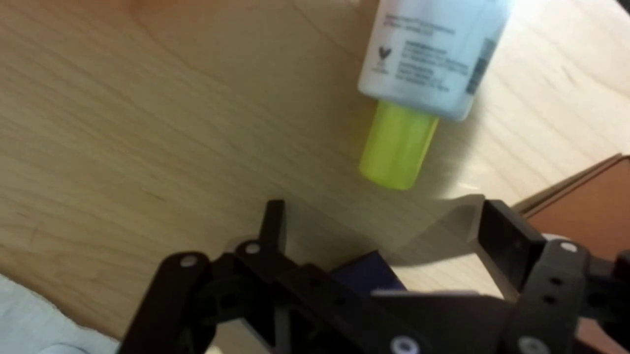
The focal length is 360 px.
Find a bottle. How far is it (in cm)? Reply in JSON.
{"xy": [434, 40], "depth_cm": 10.8}
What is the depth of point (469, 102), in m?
0.118
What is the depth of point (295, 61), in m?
0.134
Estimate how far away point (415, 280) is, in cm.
18.0
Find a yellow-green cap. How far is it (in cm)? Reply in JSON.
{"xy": [403, 127], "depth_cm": 11.9}
